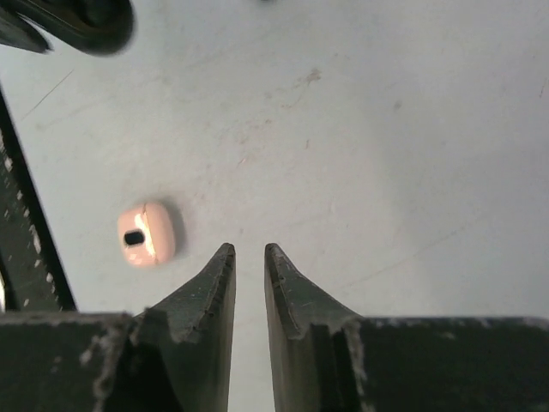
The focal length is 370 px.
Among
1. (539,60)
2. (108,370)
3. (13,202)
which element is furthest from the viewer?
(13,202)

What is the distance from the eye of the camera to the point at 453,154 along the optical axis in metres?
0.30

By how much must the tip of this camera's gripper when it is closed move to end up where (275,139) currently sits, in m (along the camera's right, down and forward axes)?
(0.011, -0.073, 0.160)

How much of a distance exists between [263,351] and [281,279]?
23.5cm

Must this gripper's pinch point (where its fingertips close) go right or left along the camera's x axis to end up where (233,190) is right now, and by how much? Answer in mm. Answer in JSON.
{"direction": "left", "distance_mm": 24}

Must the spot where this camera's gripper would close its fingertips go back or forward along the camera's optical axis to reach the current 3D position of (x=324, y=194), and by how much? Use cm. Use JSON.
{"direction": "forward", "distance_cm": 15.9}

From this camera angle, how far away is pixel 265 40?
30.7 cm

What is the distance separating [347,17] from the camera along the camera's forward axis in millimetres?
303

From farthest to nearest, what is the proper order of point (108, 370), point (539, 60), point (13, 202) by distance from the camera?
point (13, 202) > point (539, 60) > point (108, 370)

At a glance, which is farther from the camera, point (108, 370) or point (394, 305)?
point (394, 305)

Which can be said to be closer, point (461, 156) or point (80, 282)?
point (461, 156)

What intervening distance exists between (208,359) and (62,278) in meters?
0.32

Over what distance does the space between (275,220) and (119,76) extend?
0.18 m

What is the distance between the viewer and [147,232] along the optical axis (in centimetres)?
29.2

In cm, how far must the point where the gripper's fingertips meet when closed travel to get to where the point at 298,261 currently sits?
16.7

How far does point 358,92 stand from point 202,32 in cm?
14.0

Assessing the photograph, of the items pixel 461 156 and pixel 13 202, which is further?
pixel 13 202

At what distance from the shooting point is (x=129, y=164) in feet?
1.04

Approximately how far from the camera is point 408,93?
0.991ft

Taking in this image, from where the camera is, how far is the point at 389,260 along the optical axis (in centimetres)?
30.7

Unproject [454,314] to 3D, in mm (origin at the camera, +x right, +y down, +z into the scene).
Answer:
(144, 87, 305)

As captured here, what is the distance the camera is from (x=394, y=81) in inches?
11.91

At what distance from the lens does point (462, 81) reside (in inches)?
11.80

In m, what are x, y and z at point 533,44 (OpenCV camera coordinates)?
(0.200, -0.125, 0.296)

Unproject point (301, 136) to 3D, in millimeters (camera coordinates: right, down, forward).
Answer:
(22, -58, 308)

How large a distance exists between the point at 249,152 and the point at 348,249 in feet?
0.38

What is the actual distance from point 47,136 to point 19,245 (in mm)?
104
